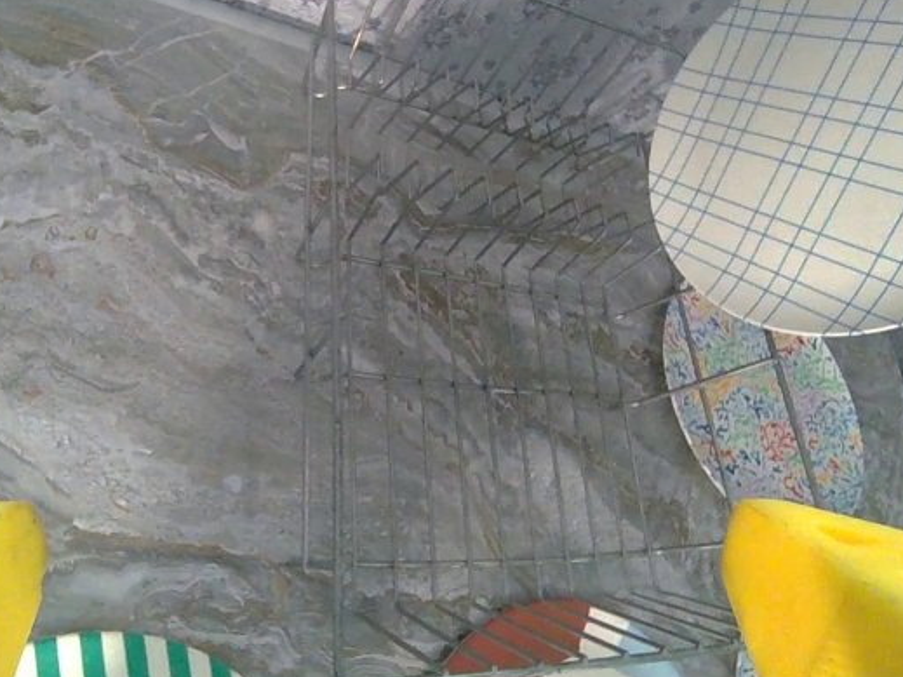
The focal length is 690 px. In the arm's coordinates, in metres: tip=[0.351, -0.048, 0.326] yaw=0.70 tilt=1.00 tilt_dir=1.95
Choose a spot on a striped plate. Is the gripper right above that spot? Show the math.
Striped plate: pixel (89, 665)
Going straight down, the gripper lands at: (116, 609)
Error right in the image ≈ -0.008 m
Error up in the image ≈ -0.026 m
Image right, in the arm's axes = (cos(yaw), sin(yaw)) = (cos(0.70), sin(0.70)) = (0.765, 0.644)
Image up, in the arm's axes = (-sin(yaw), cos(yaw)) = (-0.644, 0.765)
Move = error right × image right + error up × image up = -0.008 × (0.765, 0.644) + (-0.026) × (-0.644, 0.765) = (0.011, -0.025) m
Goal = tip + move = (0.351, -0.048) + (0.011, -0.025) = (0.362, -0.073) m
Distance to move = √(0.011² + (-0.025)²) = 0.027 m
Lined up (within 0.02 m)? 0.027 ≥ 0.02, so no
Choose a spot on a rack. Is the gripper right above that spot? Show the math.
Rack: pixel (498, 460)
Going straight down, the gripper lands at: (116, 609)
Error right in the image ≈ 0.240 m
Error up in the image ≈ 0.100 m
Image right, in the arm's axes = (cos(yaw), sin(yaw)) = (cos(0.70), sin(0.70)) = (0.765, 0.644)
Image up, in the arm's axes = (-sin(yaw), cos(yaw)) = (-0.644, 0.765)
Move = error right × image right + error up × image up = 0.240 × (0.765, 0.644) + 0.100 × (-0.644, 0.765) = (0.119, 0.231) m
Goal = tip + move = (0.351, -0.048) + (0.119, 0.231) = (0.470, 0.183) m
Distance to move = √(0.119² + 0.231²) = 0.260 m
Lined up (within 0.02 m)? 0.260 ≥ 0.02, so no
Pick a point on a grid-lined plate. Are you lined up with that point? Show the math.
Grid-lined plate: pixel (785, 167)
Going straight down, the gripper lands at: (116, 609)
Error right in the image ≈ 0.340 m
Error up in the image ≈ 0.253 m
Image right, in the arm's axes = (cos(yaw), sin(yaw)) = (cos(0.70), sin(0.70)) = (0.765, 0.644)
Image up, in the arm's axes = (-sin(yaw), cos(yaw)) = (-0.644, 0.765)
Move = error right × image right + error up × image up = 0.340 × (0.765, 0.644) + 0.253 × (-0.644, 0.765) = (0.097, 0.413) m
Goal = tip + move = (0.351, -0.048) + (0.097, 0.413) = (0.448, 0.365) m
Distance to move = √(0.097² + 0.413²) = 0.424 m
Lined up (within 0.02 m)? 0.424 ≥ 0.02, so no
